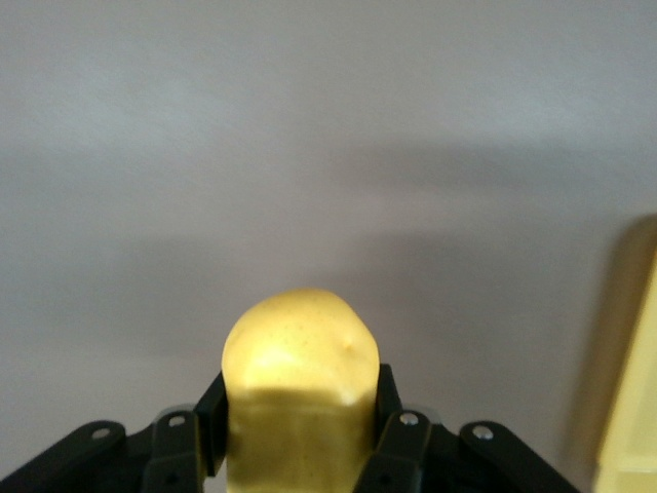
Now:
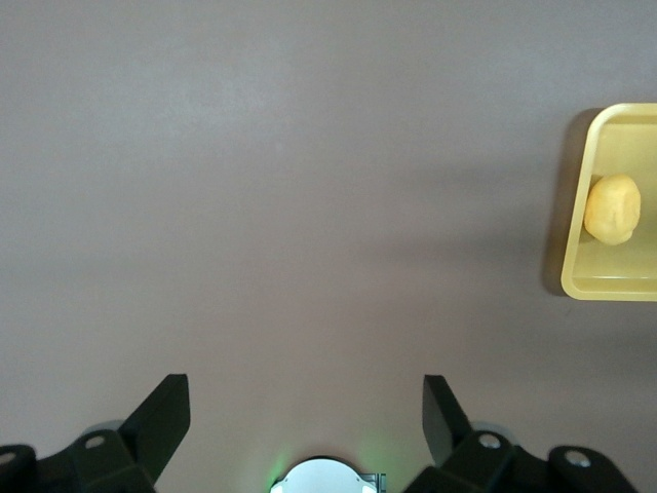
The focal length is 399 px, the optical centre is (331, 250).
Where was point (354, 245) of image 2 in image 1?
hidden
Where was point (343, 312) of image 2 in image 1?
out of view
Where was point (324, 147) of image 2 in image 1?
[180, 257]
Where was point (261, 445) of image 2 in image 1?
out of view
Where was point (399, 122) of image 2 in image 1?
[317, 221]
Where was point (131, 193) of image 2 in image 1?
out of view
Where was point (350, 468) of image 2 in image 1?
out of view
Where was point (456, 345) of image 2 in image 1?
out of view
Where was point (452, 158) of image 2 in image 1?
[411, 286]
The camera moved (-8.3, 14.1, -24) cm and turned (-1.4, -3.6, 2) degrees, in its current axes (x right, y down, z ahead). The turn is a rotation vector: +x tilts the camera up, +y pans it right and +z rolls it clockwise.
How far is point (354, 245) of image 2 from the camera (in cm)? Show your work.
Match in image 1: hidden, so can't triangulate
Estimated depth ≈ 57.1 cm
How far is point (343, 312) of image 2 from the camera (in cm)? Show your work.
Match in image 1: out of view, so can't triangulate
Estimated depth ≈ 60.1 cm
